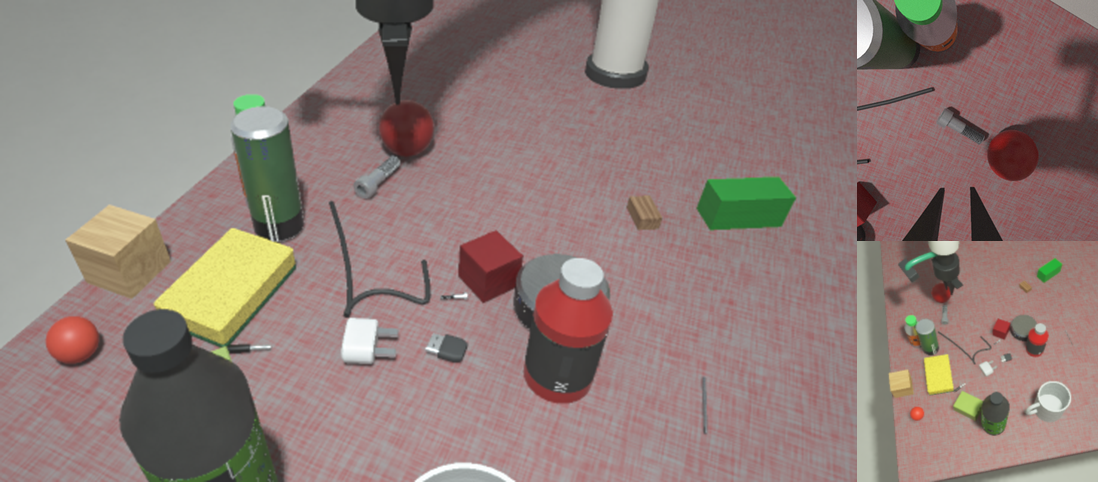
From this vantage point, how far off is the bottle seen at <929, 22>? In centimetres, please. Reply in plain English.
Around 13.5 cm.
Please give distance of the ball seen at <1012, 155> from pixel <884, 150>. In centimetres, please. Reply in plain English.
Around 18.1 cm.
Of the ball seen at <1012, 155> and pixel <1086, 214>, which is a longer way from the camera? Reply in plain English.
Pixel <1086, 214> is deeper.
Pixel <871, 82> from the can seen at <860, 36>, distance? In centimetres, please. Reply in plain English.
Approximately 14.9 cm.
For this image, determine the depth of the can seen at <860, 36>. In centimetres, please. Reply in plain English.
Its depth is about 11.6 cm.
distance pixel <1086, 214> and the bottle seen at <929, 22>
In centimetres, please. Reply in plain English.
Best guess: 38.0 cm.
From the camera's viewpoint, is pixel <1068, 231> closer in than pixel <871, 82>?
No
